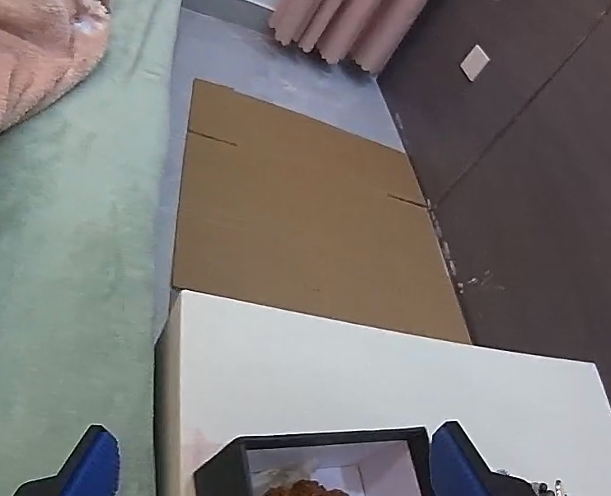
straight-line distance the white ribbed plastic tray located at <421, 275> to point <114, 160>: White ribbed plastic tray not visible.
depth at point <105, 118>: 37.3 centimetres.
